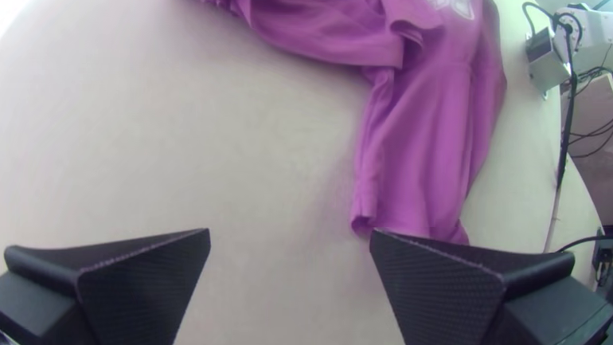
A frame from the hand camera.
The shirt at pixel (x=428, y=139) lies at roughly 0.198 m from the camera.
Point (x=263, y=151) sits 0.192 m from the camera.
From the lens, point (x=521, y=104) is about 0.261 m away.
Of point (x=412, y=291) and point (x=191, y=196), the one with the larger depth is point (x=191, y=196).
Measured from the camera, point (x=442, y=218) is 0.191 m away.
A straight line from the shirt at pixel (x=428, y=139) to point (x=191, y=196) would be 0.181 m long.
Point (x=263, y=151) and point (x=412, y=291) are 0.143 m apart.
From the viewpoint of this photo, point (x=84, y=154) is 0.164 m away.
